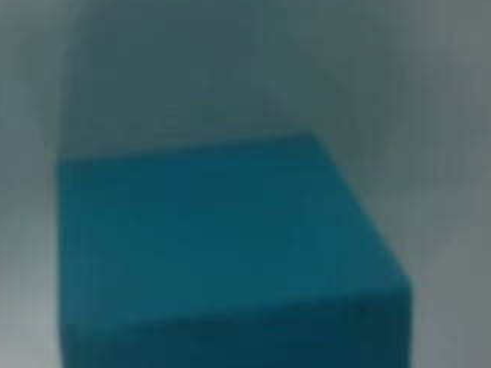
- required vertical TCP shift to the cube at x=228, y=276, wrist frame: Up: 0.6 inches
